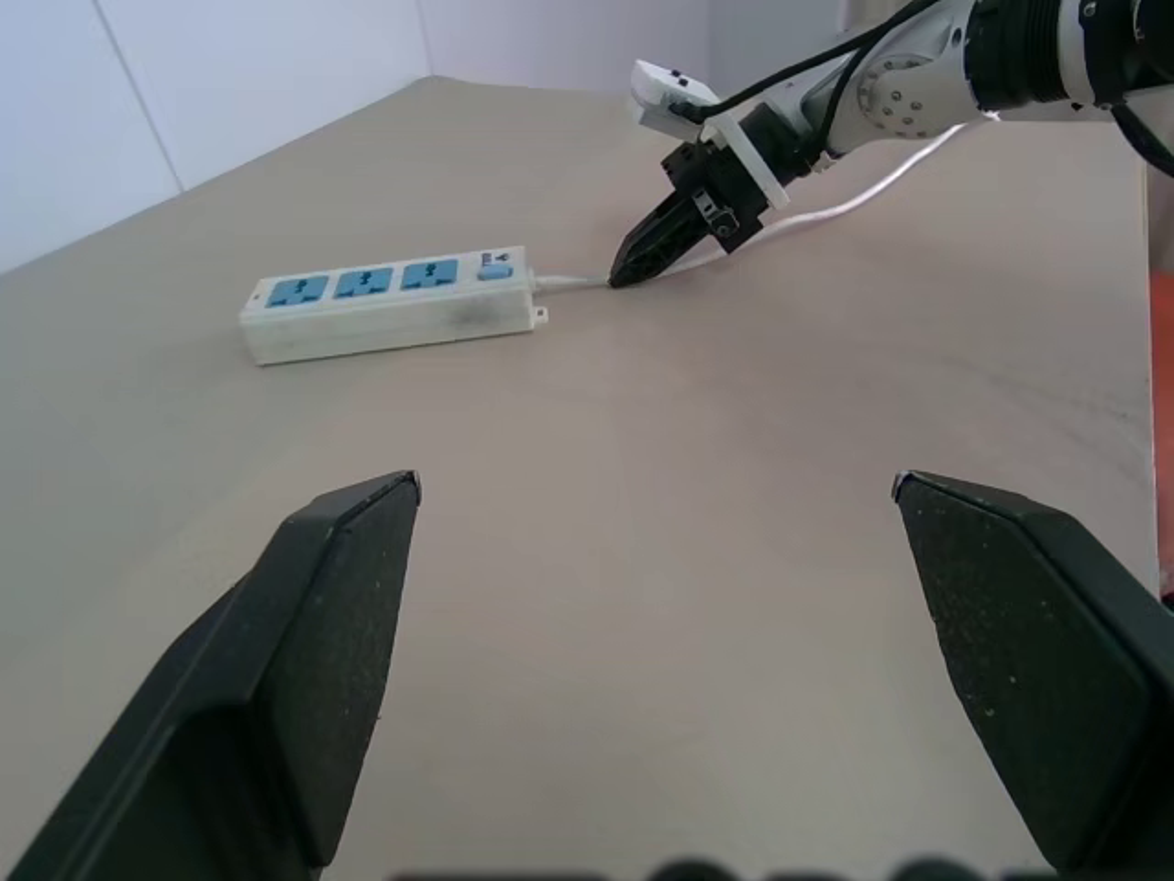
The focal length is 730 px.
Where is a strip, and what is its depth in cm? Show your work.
Position in the image: (389, 303)
Endpoints: (241, 325), (532, 287)
Apparent size = sqrt((532 - 241)**2 + (325 - 287)**2) = 293 px
Actual size ~ 17.2 cm
Distance = focal length * actual size / apparent size = 730 * 17.2 / 293 = 42.9 cm
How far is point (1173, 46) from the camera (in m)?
0.28
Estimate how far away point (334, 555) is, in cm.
7.3
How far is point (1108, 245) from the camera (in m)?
0.46
